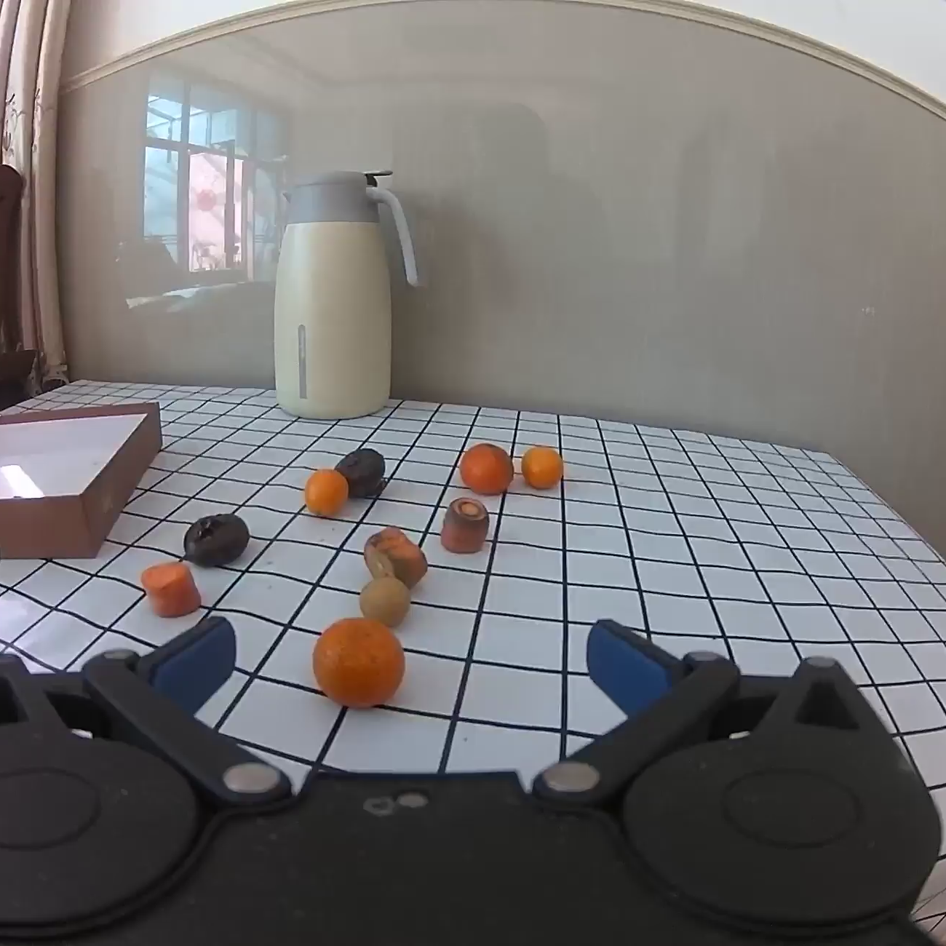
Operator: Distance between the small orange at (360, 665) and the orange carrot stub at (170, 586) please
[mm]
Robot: 120
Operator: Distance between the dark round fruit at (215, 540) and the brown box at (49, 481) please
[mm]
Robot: 239
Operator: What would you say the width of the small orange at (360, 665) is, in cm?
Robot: 3.8
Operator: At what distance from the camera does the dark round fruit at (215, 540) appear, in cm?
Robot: 31.6
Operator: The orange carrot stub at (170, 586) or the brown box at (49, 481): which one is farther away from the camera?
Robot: brown box
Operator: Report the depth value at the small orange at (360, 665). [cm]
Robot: 21.3
